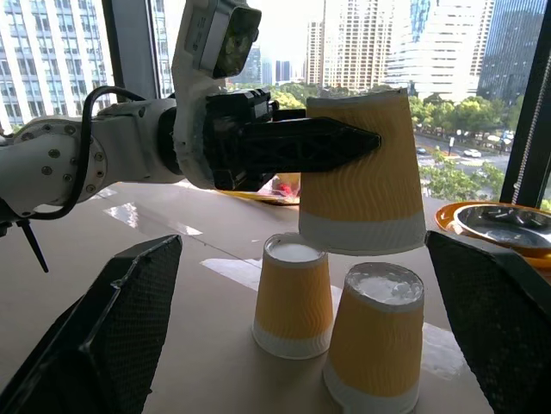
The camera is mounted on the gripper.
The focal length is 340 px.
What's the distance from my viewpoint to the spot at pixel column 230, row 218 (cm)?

56.1 centimeters, roughly.

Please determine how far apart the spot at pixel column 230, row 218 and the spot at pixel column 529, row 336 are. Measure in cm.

Estimated: 51.2 centimeters.

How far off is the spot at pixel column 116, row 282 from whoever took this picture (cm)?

6.8 centimeters.

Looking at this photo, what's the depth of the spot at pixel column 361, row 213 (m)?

The depth is 0.188 meters.

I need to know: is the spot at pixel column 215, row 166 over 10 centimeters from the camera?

Yes.

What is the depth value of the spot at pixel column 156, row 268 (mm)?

Close to 82 millimeters.

